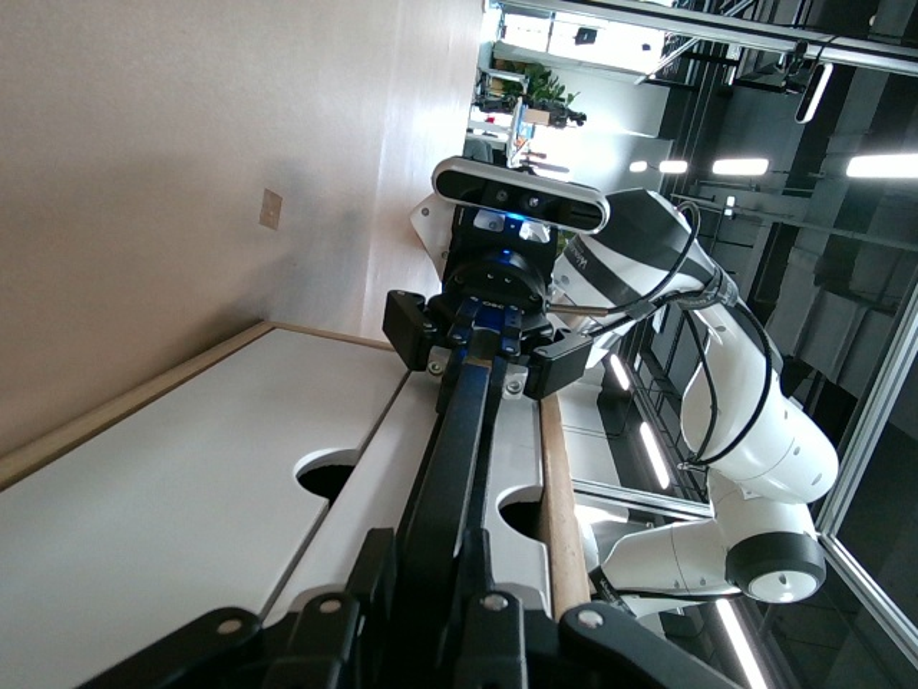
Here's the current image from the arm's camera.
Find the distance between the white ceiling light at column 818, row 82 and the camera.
118.4 cm
